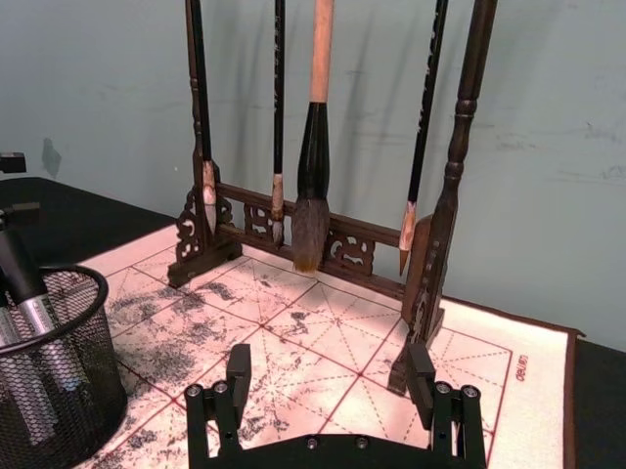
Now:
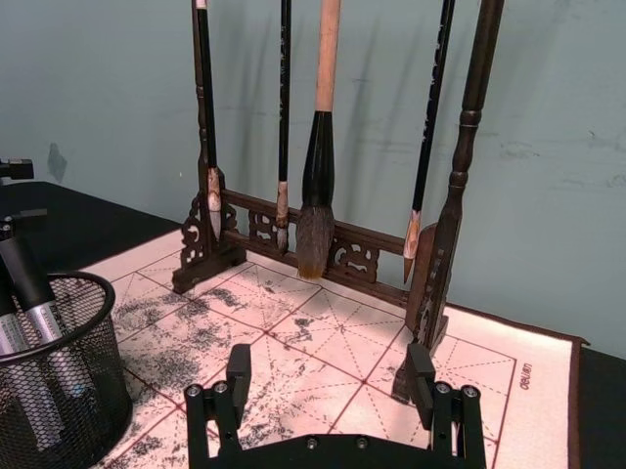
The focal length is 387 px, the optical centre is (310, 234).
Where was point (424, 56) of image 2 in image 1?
[420, 46]
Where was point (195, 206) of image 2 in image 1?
[190, 200]
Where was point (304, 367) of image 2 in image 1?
[300, 360]
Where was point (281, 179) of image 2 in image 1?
[276, 171]
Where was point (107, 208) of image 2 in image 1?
[102, 203]
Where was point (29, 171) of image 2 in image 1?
[21, 165]
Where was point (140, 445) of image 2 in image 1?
[135, 438]
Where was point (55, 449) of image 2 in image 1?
[48, 443]
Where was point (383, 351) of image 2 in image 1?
[380, 343]
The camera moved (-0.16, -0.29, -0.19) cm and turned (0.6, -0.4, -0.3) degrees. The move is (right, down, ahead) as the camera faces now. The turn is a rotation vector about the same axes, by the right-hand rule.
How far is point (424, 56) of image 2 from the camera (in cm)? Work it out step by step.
In image 1: (420, 46)
Lens distortion: small
With the camera's turn undone = (420, 46) rotated by (-0.6, 0.4, 0.3) degrees = (423, 51)
Parallax in y = 51 - 56 = -5 px, too small to triangulate
Estimated depth ≈ 35.5 cm
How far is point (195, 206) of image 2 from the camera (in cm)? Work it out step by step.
In image 1: (190, 200)
Lens distortion: small
With the camera's turn undone = (190, 200) rotated by (-0.6, 0.4, 0.3) degrees = (193, 204)
Parallax in x = 193 - 195 = -2 px, too small to triangulate
Estimated depth ≈ 40.5 cm
